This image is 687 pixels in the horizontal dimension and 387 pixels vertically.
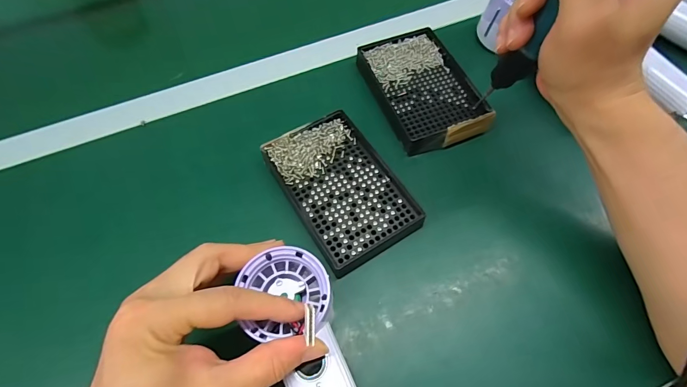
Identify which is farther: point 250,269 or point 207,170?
point 207,170

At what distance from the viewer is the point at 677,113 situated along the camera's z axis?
1.141 feet

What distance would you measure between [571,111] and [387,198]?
0.148 m

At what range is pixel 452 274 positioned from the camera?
295 millimetres

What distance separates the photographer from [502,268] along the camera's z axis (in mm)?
298

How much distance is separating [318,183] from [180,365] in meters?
0.180

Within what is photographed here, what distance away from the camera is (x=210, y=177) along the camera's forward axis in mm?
480

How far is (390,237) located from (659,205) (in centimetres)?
17.7

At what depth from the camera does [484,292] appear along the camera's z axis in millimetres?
289

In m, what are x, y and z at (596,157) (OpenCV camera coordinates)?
(0.175, -0.025, 0.249)

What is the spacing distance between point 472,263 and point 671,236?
0.412ft

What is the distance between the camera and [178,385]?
6.92 inches

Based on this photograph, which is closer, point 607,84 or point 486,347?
point 607,84

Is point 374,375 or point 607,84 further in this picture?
point 374,375

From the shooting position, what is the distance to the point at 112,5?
1067mm

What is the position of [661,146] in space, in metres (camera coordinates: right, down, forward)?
(0.197, -0.029, 0.224)

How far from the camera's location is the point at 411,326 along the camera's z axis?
0.901 feet

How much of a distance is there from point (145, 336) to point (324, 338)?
10.8cm

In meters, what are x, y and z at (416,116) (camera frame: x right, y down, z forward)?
(0.072, -0.076, 0.355)

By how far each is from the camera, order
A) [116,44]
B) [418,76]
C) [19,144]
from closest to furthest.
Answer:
1. [418,76]
2. [19,144]
3. [116,44]

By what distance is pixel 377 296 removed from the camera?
0.935 feet

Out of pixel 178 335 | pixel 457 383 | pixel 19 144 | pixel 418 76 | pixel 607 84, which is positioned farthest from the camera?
pixel 19 144

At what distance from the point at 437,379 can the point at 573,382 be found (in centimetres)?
9.8
